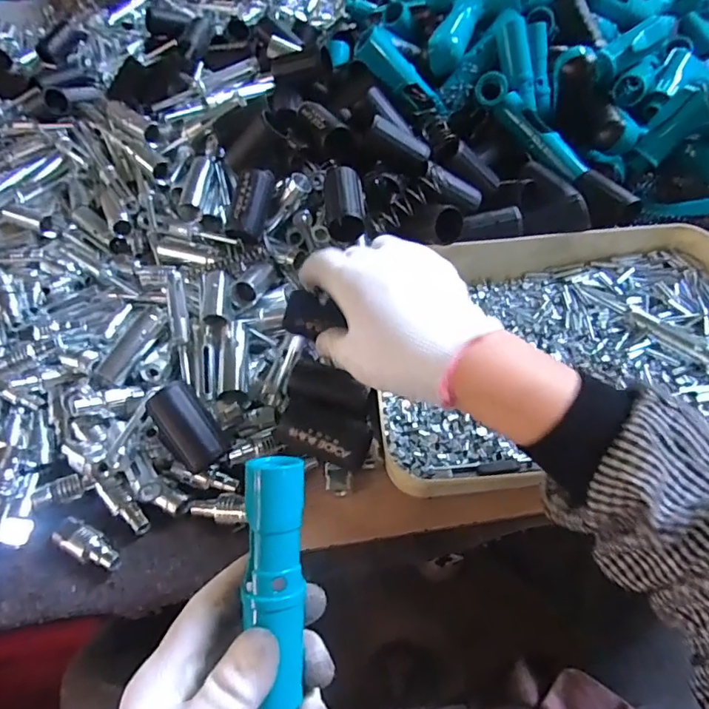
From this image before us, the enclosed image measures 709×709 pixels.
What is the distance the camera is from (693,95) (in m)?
0.49

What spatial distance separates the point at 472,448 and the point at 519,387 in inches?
3.75

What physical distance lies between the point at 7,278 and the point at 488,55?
1.750 ft

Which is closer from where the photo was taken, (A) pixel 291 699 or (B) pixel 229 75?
(A) pixel 291 699

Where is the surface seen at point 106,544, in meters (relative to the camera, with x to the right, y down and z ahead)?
(-0.171, 0.131, 0.353)

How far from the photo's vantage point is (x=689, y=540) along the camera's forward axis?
0.784 ft

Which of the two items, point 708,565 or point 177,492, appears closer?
point 708,565

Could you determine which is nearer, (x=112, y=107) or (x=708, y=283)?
(x=708, y=283)

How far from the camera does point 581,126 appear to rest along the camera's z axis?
0.52 meters

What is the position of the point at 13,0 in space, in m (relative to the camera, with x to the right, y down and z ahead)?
(-0.637, -0.662, 0.959)

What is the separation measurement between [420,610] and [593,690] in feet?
1.48

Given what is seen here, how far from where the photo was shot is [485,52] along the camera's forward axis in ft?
1.78

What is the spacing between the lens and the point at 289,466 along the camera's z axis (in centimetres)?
25.4

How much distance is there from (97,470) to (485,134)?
49.4cm

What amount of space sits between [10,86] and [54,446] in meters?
0.59

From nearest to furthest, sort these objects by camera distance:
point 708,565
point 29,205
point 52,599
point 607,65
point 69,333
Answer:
point 708,565
point 52,599
point 69,333
point 607,65
point 29,205

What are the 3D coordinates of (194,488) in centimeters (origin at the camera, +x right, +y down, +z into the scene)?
(-11.9, 9.9, 38.0)

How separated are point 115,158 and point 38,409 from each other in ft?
1.05

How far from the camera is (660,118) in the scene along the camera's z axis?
518 mm

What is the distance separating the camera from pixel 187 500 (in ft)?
1.21

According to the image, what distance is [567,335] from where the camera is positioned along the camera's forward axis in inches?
17.14

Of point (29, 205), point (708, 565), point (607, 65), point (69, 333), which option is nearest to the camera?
point (708, 565)

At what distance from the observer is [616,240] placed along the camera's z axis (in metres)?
0.47
